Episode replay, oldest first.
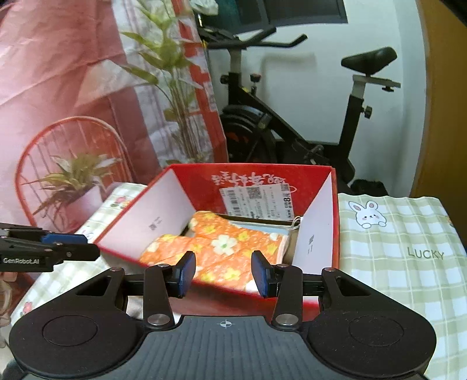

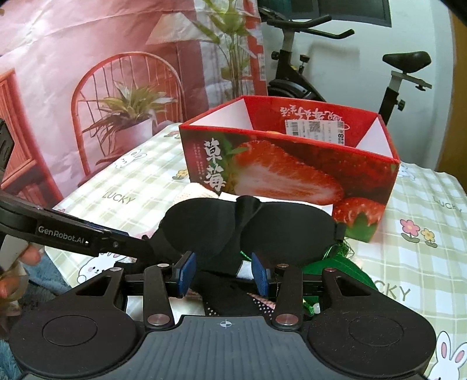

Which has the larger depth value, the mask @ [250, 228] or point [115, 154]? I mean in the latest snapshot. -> point [115, 154]
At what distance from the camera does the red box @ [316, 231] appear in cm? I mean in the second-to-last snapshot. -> 26 cm
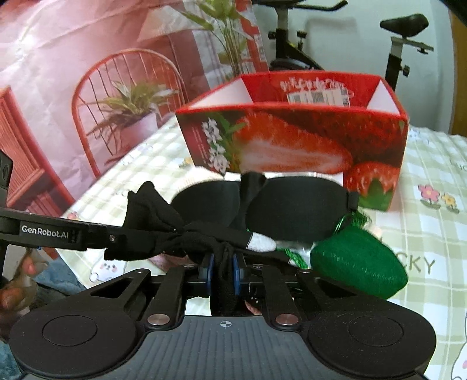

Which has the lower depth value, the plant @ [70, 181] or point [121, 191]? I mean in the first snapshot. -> the plant @ [70, 181]
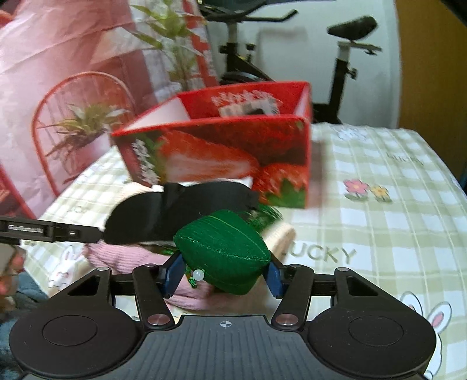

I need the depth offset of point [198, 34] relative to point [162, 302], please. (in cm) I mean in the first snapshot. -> 70 cm
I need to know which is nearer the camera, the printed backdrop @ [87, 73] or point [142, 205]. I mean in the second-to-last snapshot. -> point [142, 205]
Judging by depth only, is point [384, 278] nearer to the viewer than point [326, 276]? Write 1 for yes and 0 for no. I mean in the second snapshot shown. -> 0
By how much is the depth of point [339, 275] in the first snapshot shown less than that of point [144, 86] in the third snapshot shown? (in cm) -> 54 cm
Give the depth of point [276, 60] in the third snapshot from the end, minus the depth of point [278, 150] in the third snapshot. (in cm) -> 74 cm
